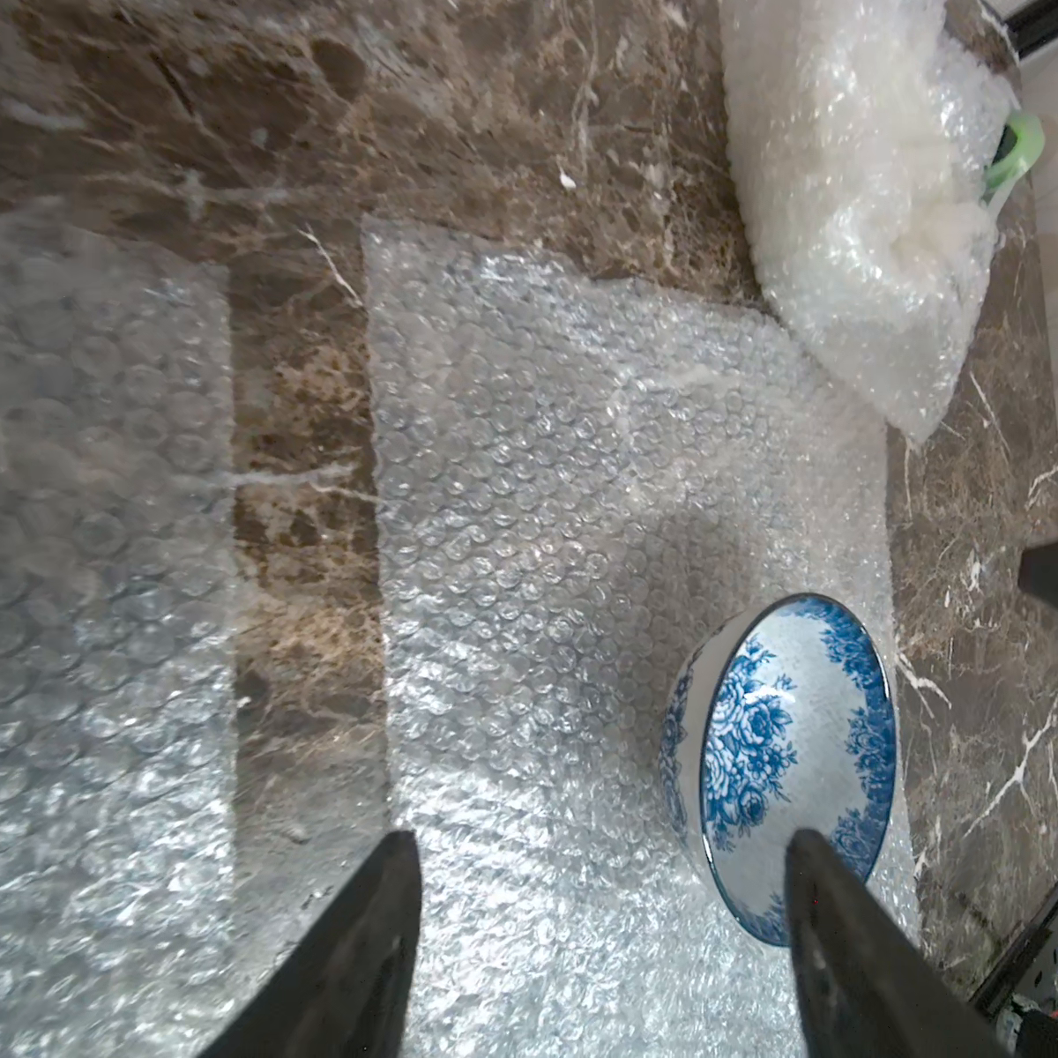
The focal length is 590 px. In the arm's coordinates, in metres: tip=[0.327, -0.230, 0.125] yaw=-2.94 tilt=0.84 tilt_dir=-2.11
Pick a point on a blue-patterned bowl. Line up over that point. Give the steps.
Blue-patterned bowl: at (781, 718)
Where the gripper would land: (385, 737)
Gap right in the picture ≈ 0.152 m
Gap up in the picture ≈ -0.007 m (measured in the arm's xy plane; from this camera angle, the point appears above the landing spot)
Picture right, in the arm's axes = (cos(yaw), sin(yaw)) = (cos(-2.94), sin(-2.94)) = (-0.980, -0.200)
Picture up, in the arm's axes = (-sin(yaw), cos(yaw)) = (0.200, -0.980)
Move = gap right · picture right + gap up · picture up = 0.152 · (-0.980, -0.200) + (-0.007) · (0.200, -0.980) = (-0.150, -0.024) m
Goal = tip + move = (0.327, -0.230) + (-0.150, -0.024) = (0.177, -0.254) m
Length of the move = √((-0.150)² + (-0.024)²) = 0.152 m
Lined up before moving (within 0.02 m)? 0.152 ≥ 0.02, so no
